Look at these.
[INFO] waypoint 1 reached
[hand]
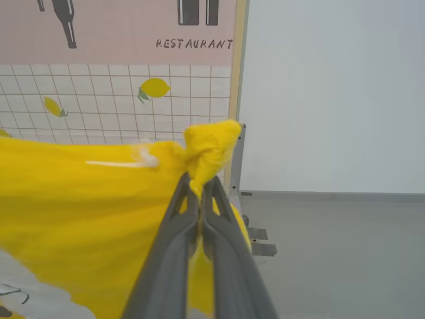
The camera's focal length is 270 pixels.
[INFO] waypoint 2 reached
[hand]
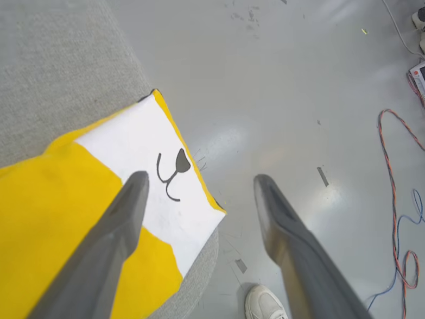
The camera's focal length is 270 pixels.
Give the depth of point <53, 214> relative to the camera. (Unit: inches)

6.4

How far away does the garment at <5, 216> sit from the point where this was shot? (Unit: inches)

5.8

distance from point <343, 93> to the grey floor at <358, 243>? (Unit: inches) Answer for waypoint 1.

20.9

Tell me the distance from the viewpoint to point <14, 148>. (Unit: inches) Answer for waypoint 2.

6.1

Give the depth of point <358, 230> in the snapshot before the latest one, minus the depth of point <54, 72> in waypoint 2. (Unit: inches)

32.7

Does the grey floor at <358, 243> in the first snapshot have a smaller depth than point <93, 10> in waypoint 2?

Nope

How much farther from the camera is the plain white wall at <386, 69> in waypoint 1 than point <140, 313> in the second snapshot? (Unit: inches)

21.0

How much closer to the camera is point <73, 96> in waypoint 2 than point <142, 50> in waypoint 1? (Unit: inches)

16.2

